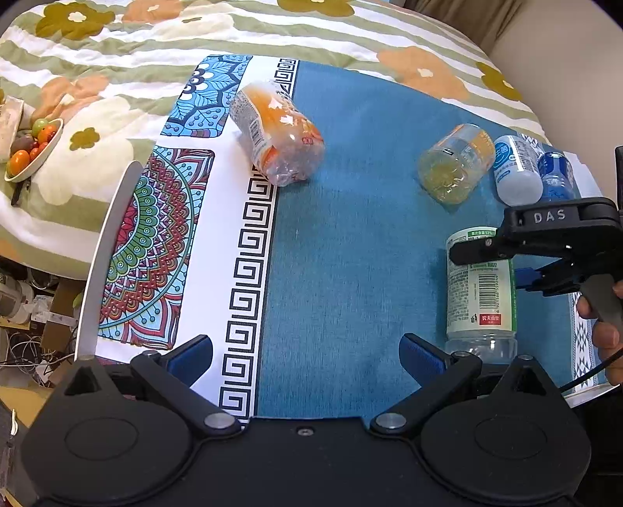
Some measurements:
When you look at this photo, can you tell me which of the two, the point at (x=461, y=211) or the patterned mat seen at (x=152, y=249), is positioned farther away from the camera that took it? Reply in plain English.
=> It would be the point at (x=461, y=211).
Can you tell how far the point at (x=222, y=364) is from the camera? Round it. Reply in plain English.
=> The point at (x=222, y=364) sits about 8 inches away.
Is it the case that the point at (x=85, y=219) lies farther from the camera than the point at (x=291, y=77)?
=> yes
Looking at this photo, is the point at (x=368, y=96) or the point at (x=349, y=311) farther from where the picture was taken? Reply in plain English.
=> The point at (x=368, y=96) is deeper.
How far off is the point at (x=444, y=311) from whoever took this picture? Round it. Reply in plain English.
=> Estimated at 10 inches.
